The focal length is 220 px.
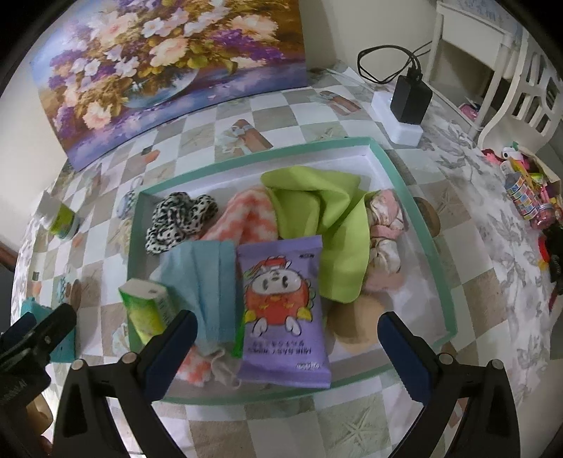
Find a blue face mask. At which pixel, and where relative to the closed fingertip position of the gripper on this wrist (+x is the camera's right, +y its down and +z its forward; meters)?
(208, 275), offset (-0.058, -0.017, 0.023)

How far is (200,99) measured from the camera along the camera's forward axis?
32.0 centimetres

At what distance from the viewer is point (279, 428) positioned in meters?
0.141

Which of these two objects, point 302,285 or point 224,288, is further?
point 224,288

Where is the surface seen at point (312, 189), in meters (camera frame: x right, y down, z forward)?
(0.026, -0.055, 0.197)

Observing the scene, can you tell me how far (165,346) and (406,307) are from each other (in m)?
0.192

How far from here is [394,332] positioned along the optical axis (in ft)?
0.275

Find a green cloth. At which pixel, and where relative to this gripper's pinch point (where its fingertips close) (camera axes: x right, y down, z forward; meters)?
(316, 211), offset (0.027, -0.070, 0.061)

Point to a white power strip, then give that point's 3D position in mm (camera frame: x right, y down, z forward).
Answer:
[406, 133], at (173, -164, 242)

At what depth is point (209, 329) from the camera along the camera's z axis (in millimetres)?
145

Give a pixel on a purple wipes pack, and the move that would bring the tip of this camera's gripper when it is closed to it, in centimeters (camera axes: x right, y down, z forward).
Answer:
(281, 302), offset (-0.3, -0.3, 0.3)

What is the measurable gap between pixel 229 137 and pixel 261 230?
179mm

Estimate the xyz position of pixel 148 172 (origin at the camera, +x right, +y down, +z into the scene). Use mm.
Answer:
(-214, -118, 274)

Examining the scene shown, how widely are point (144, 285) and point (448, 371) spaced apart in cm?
19.5

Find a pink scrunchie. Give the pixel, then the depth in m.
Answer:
(383,229), 0.178 m

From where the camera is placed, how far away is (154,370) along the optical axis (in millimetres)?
61

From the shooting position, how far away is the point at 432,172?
0.236 metres

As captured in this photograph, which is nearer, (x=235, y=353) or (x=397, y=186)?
(x=235, y=353)

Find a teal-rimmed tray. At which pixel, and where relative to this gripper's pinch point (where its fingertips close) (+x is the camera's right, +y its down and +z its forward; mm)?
[422,229], offset (131, -55, 49)

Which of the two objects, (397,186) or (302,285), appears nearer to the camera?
(302,285)

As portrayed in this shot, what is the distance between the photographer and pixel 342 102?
30.0 cm

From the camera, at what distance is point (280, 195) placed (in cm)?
21.4

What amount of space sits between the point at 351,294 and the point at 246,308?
0.072 metres
